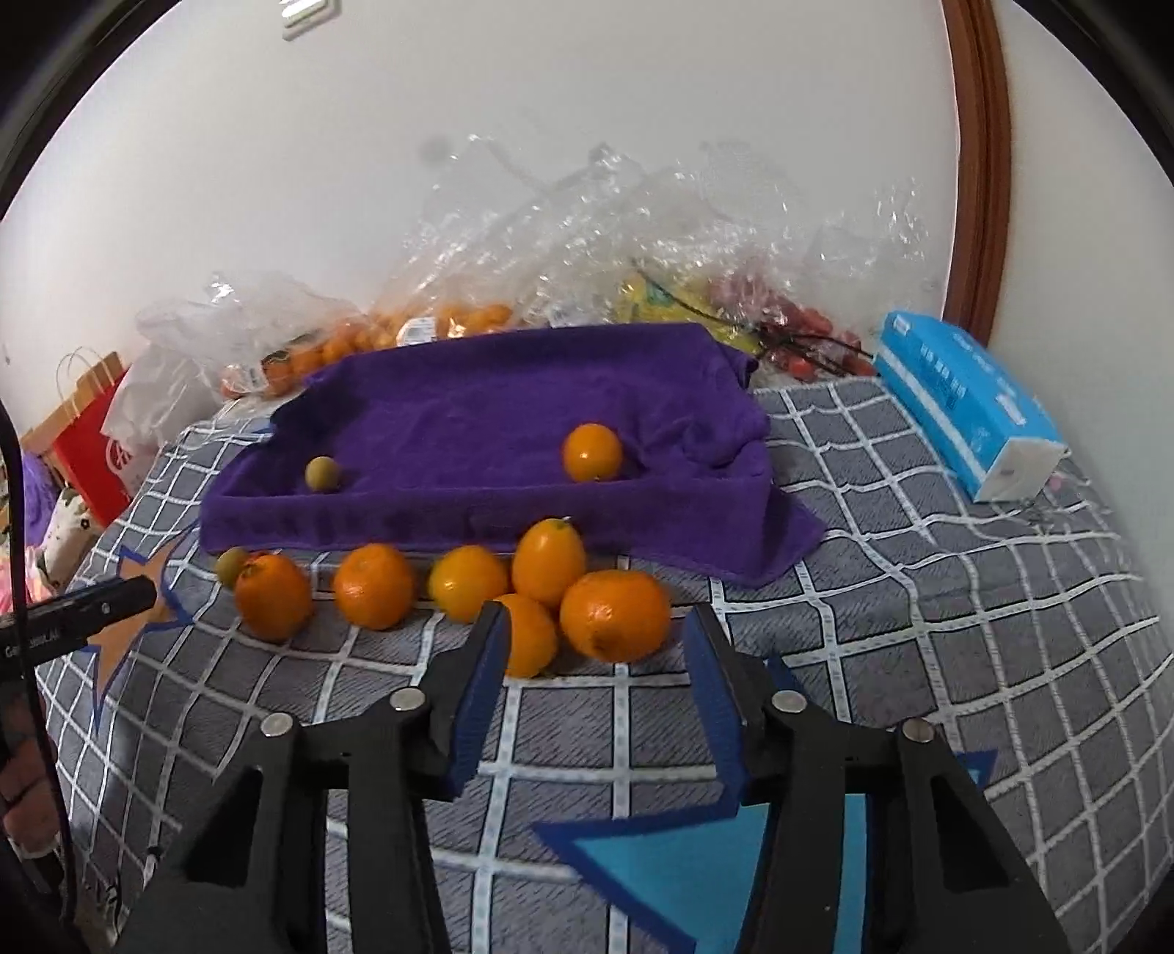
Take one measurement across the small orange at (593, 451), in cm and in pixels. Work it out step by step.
Real span ~ 3.2 cm
Opposite edges: (561, 454), (622, 450)
Span in the image = sqrt((622 - 561)**2 + (454 - 450)**2) = 61 px
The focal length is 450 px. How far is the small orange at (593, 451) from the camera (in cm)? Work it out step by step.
Distance = focal length * real span / span in the image = 450 * 3.2 / 61 = 23.6 cm
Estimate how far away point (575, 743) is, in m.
0.15
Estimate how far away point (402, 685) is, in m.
0.17
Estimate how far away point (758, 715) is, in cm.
7.3
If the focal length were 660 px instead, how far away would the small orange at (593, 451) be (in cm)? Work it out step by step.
Distance = focal length * real span / span in the image = 660 * 3.2 / 61 = 34.6 cm
